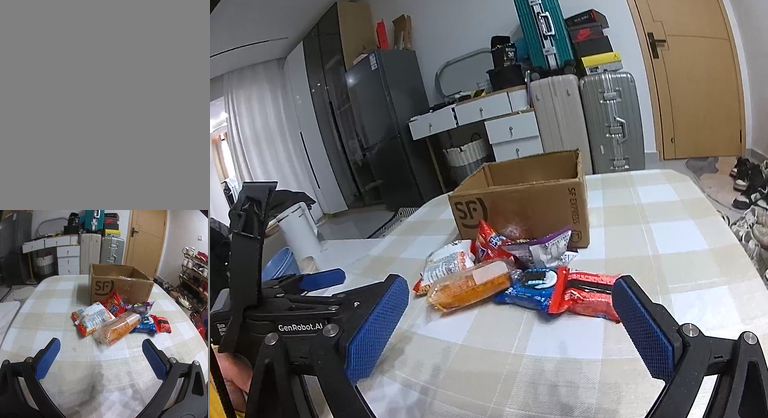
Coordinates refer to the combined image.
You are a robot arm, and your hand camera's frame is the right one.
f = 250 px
Q1. Tell me the distance from the viewpoint to the blue cookie pack @ (x=531, y=288). Use m. Digits only.
A1. 0.251

Q2. If you measured from the camera, would the orange cracker pack @ (x=467, y=286) or the open cardboard box @ (x=523, y=200) be closer?
A2. orange cracker pack

